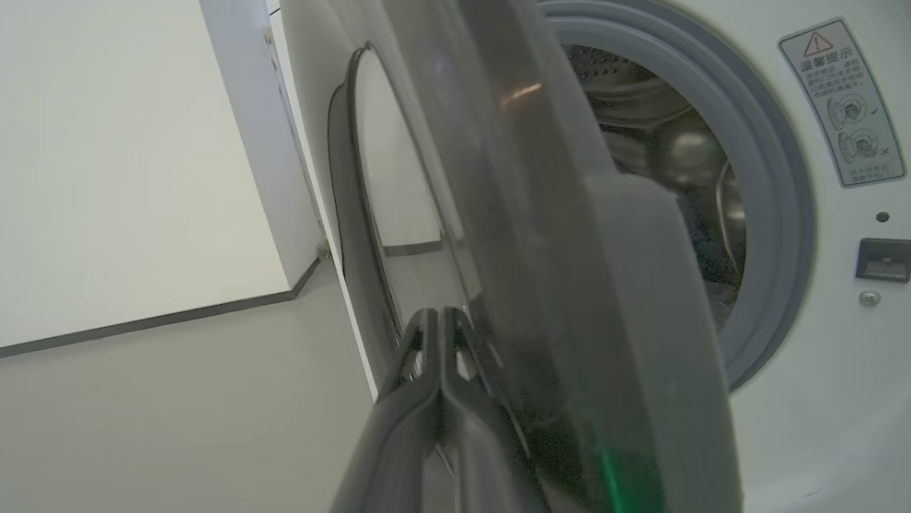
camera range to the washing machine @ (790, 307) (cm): 24.0
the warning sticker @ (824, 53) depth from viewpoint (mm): 193
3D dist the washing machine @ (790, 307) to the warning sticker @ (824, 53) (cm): 12.8
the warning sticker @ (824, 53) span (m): 0.074
